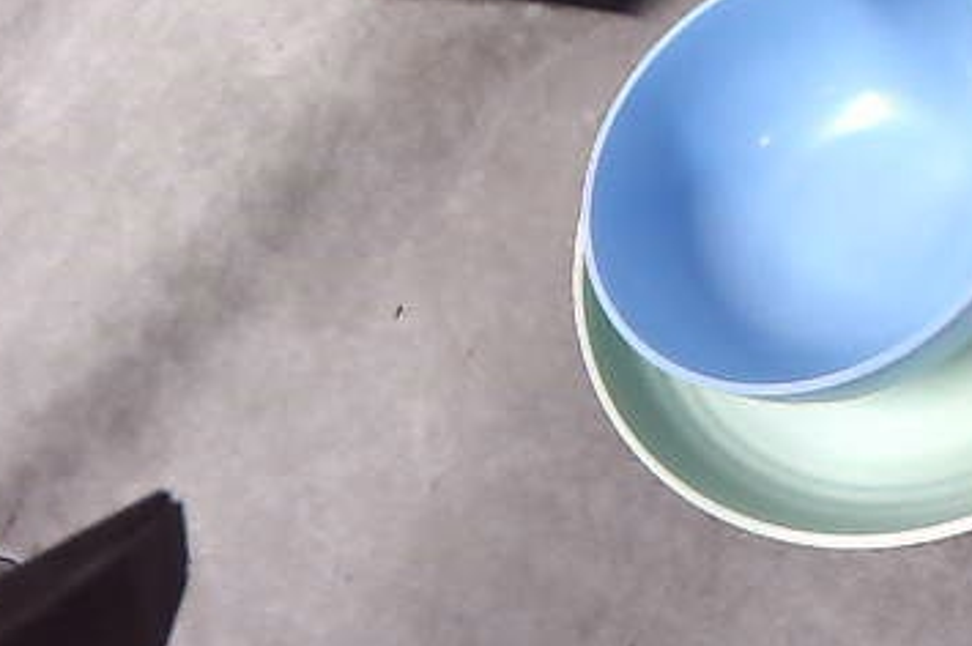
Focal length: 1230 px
[request] Say whether the blue bowl seen at <814, 182> is left of the gripper. Yes or no?
[reply] no
[request] fingers to the plate seen at <935, 455> how far
[reply] approximately 9 in
